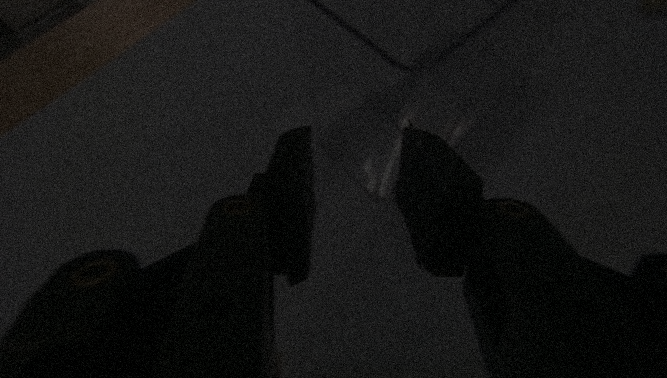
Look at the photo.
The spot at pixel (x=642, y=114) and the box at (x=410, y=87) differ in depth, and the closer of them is the box at (x=410, y=87).
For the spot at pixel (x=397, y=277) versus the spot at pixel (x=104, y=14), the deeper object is the spot at pixel (x=104, y=14).
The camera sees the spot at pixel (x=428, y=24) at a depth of 23.1 centimeters.
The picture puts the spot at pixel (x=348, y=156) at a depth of 19.4 centimeters.
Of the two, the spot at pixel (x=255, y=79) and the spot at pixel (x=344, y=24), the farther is the spot at pixel (x=255, y=79).
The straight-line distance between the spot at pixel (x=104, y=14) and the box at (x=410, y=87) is 30.9 centimeters.
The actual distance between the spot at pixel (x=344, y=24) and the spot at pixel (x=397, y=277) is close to 11.7 centimeters.
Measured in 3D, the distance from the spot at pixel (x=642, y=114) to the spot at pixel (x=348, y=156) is 17.1 centimeters.
